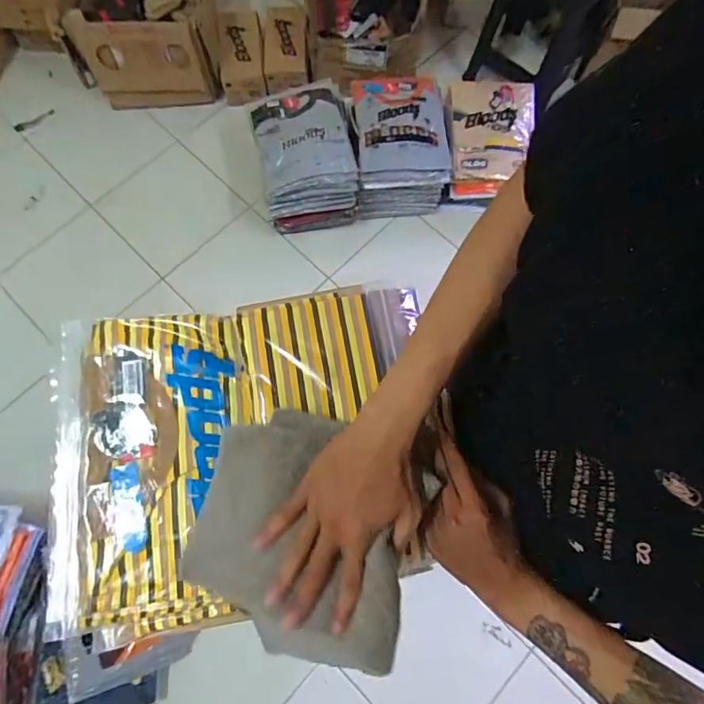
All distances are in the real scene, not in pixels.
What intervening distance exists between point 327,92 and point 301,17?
49.9 cm

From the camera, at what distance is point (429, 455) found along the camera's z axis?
1.527 ft

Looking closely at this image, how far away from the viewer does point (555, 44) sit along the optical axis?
1.49 meters

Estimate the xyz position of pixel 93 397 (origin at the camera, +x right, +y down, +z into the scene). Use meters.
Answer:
(-0.269, 0.047, 0.486)

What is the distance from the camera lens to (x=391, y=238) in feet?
5.28

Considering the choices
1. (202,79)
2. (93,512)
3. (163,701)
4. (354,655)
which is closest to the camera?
(354,655)

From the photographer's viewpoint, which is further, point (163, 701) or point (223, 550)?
point (163, 701)

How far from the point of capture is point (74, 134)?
1.89 metres

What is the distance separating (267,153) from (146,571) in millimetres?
1334

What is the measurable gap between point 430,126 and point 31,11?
5.316 feet

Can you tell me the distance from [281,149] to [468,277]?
1206 mm

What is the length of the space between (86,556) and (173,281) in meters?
1.25

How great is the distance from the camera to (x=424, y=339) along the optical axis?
42.0 centimetres

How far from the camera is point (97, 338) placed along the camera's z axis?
0.50 m

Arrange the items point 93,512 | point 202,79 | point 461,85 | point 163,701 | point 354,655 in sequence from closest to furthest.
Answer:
1. point 354,655
2. point 93,512
3. point 163,701
4. point 461,85
5. point 202,79

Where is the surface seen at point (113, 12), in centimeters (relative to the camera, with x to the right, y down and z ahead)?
(-96.9, -138.2, 190.6)

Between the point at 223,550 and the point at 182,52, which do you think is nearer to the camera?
the point at 223,550

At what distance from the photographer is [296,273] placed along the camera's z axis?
5.199ft

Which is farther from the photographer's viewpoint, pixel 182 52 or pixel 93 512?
pixel 182 52

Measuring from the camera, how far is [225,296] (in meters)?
1.54

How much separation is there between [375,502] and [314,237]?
132.6cm

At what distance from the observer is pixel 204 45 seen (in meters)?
1.63

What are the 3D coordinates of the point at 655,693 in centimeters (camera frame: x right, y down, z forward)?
(23.0, 25.9, 35.5)
